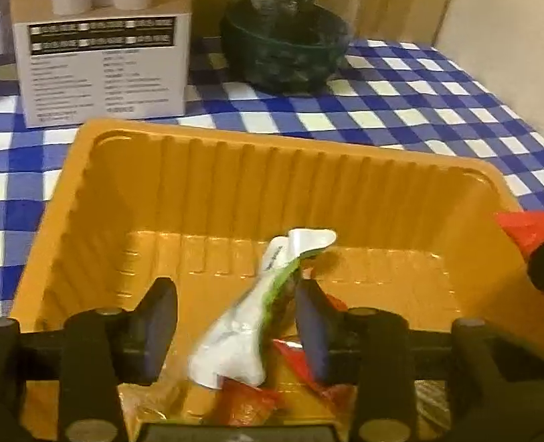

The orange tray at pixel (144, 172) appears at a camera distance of 289 mm.
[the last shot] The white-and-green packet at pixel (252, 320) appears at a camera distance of 238 mm.
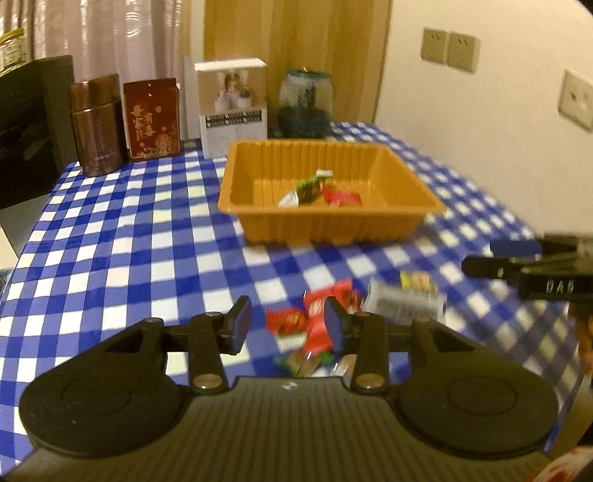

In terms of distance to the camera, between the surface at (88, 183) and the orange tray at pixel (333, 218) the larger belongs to the surface at (88, 183).
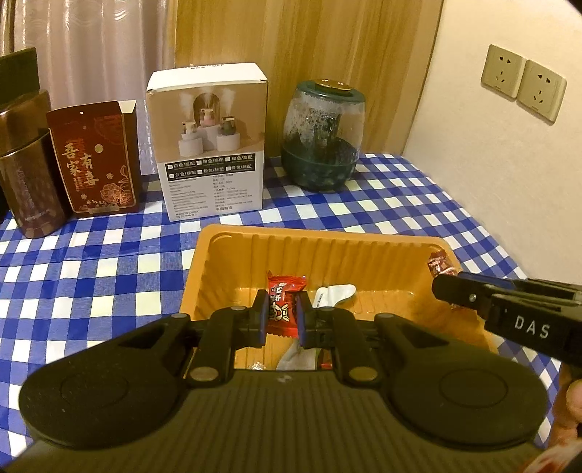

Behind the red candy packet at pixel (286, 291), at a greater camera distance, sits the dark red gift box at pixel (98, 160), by 124 mm.
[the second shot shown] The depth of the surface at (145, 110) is 439 mm.
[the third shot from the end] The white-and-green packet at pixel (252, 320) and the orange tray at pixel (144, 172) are 114 mm apart.
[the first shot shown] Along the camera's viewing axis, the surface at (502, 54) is 553 mm out.
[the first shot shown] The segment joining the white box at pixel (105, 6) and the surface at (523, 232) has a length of 298 mm.
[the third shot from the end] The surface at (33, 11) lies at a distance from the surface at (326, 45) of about 253 mm.
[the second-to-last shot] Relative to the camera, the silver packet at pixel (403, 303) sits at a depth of 246 mm.
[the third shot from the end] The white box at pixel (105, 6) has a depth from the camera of 315 mm.
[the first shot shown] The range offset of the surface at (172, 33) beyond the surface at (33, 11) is 52 mm.
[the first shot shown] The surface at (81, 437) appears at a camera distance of 61 mm.
